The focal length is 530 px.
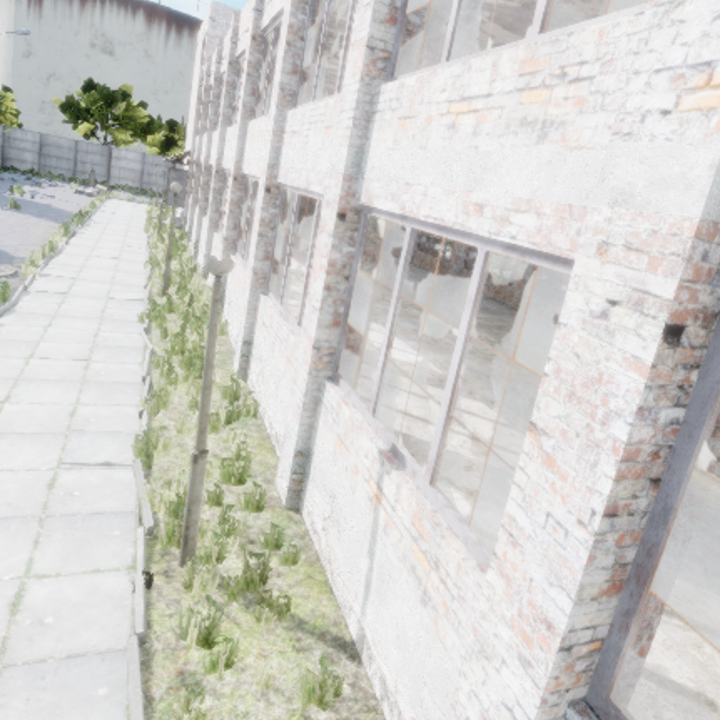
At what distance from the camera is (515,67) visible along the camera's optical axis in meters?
3.52

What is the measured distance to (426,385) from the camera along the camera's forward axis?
372 inches

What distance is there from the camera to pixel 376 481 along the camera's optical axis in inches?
206

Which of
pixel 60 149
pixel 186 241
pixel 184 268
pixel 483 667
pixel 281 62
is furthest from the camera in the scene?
pixel 60 149

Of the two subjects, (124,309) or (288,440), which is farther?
(124,309)

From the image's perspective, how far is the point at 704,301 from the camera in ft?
7.45

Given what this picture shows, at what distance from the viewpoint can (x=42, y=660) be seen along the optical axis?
15.5 feet

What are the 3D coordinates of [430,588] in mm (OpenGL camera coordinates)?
(539, -1732, -4245)

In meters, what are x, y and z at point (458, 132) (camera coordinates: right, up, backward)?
(0.79, 1.84, -4.15)

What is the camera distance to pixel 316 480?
683cm

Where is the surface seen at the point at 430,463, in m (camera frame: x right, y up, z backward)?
(0.59, -0.85, -4.55)

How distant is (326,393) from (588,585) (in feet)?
14.3

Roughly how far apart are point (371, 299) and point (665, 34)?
184 inches

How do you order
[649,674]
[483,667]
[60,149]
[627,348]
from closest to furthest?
[627,348] < [483,667] < [649,674] < [60,149]

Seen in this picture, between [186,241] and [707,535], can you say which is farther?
[186,241]

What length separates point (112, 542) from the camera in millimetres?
6160

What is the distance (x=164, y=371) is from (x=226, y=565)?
5.44 metres

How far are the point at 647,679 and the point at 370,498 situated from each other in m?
2.57

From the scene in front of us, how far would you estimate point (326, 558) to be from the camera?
20.8ft

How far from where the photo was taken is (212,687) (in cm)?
478

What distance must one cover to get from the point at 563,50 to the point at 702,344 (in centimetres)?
198

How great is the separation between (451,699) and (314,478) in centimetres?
358

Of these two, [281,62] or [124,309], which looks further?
[124,309]
